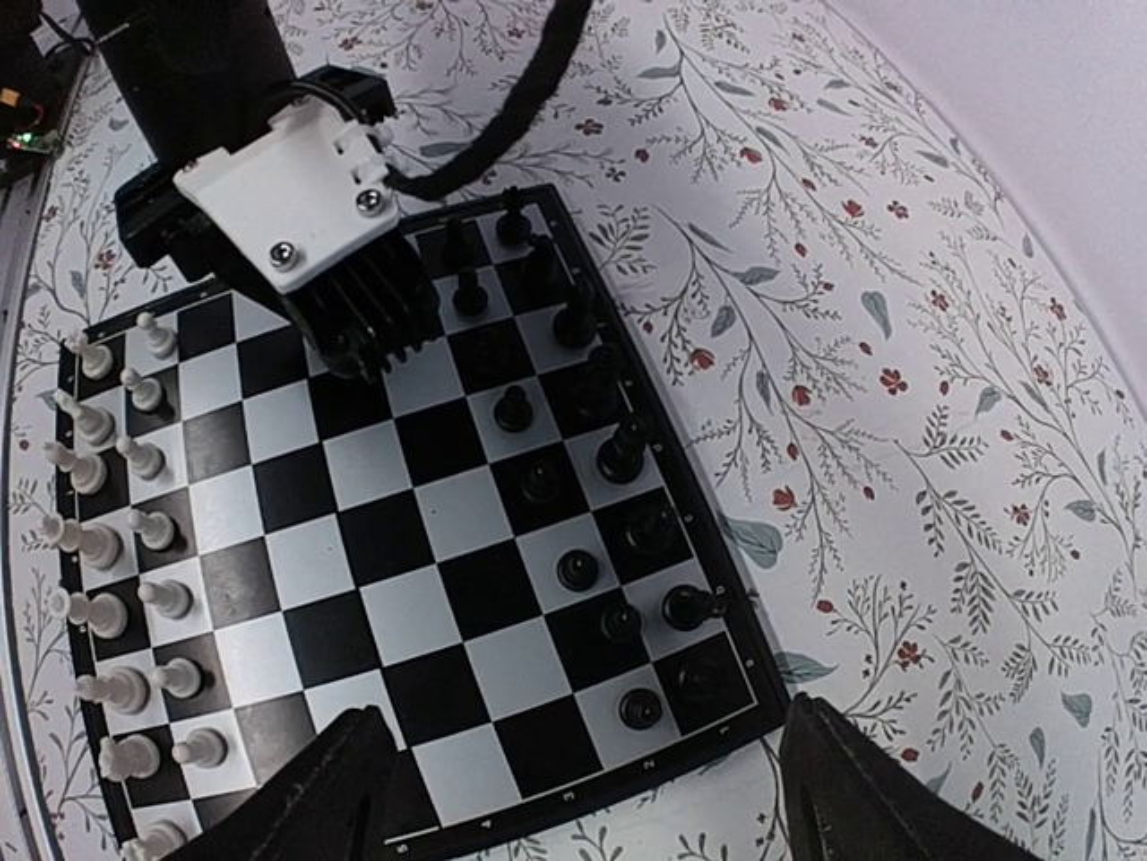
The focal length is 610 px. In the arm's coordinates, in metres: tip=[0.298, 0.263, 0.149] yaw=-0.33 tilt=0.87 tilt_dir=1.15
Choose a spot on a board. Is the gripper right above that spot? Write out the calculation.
Board: at (364, 556)
Going straight down, the gripper lands at: (547, 711)
Error right in the image ≈ -0.070 m
Error up in the image ≈ 0.056 m
Image right, in the arm's axes = (cos(yaw), sin(yaw)) = (cos(-0.33), sin(-0.33)) = (0.946, -0.324)
Image up, in the arm's axes = (-sin(yaw), cos(yaw)) = (0.324, 0.946)
Move = error right × image right + error up × image up = -0.070 × (0.946, -0.324) + 0.056 × (0.324, 0.946) = (-0.048, 0.076) m
Target = tip + move = (0.298, 0.263) + (-0.048, 0.076) = (0.250, 0.339) m
Length of the move = √((-0.048)² + 0.076²) = 0.090 m
Lined up (within 0.02 m)? 0.090 ≥ 0.02, so no
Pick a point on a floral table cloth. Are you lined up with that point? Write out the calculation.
Floral table cloth: at (914, 429)
Going straight down, the gripper lands at: (547, 711)
Error right in the image ≈ 0.192 m
Error up in the image ≈ 0.123 m
Image right, in the arm's axes = (cos(yaw), sin(yaw)) = (cos(-0.33), sin(-0.33)) = (0.946, -0.324)
Image up, in the arm's axes = (-sin(yaw), cos(yaw)) = (0.324, 0.946)
Move = error right × image right + error up × image up = 0.192 × (0.946, -0.324) + 0.123 × (0.324, 0.946) = (0.221, 0.054) m
Target = tip + move = (0.298, 0.263) + (0.221, 0.054) = (0.519, 0.317) m
Length of the move = √(0.221² + 0.054²) = 0.228 m
Lined up (within 0.02 m)? 0.228 ≥ 0.02, so no
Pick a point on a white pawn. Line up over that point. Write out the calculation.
White pawn: at (162, 339)
Going straight down, the gripper lands at: (547, 711)
Error right in the image ≈ -0.184 m
Error up in the image ≈ 0.149 m
Image right, in the arm's axes = (cos(yaw), sin(yaw)) = (cos(-0.33), sin(-0.33)) = (0.946, -0.324)
Image up, in the arm's axes = (-sin(yaw), cos(yaw)) = (0.324, 0.946)
Move = error right × image right + error up × image up = -0.184 × (0.946, -0.324) + 0.149 × (0.324, 0.946) = (-0.126, 0.201) m
Target = tip + move = (0.298, 0.263) + (-0.126, 0.201) = (0.172, 0.464) m
Length of the move = √((-0.126)² + 0.201²) = 0.237 m
Lined up already (within 0.02 m)? 0.237 ≥ 0.02, so no
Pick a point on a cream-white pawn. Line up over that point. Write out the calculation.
Cream-white pawn: at (146, 458)
Going straight down, the gripper lands at: (547, 711)
Error right in the image ≈ -0.173 m
Error up in the image ≈ 0.090 m
Image right, in the arm's axes = (cos(yaw), sin(yaw)) = (cos(-0.33), sin(-0.33)) = (0.946, -0.324)
Image up, in the arm's axes = (-sin(yaw), cos(yaw)) = (0.324, 0.946)
Move = error right × image right + error up × image up = -0.173 × (0.946, -0.324) + 0.090 × (0.324, 0.946) = (-0.134, 0.141) m
Target = tip + move = (0.298, 0.263) + (-0.134, 0.141) = (0.164, 0.404) m
Length of the move = √((-0.134)² + 0.141²) = 0.195 m
Lined up already (within 0.02 m)? 0.195 ≥ 0.02, so no
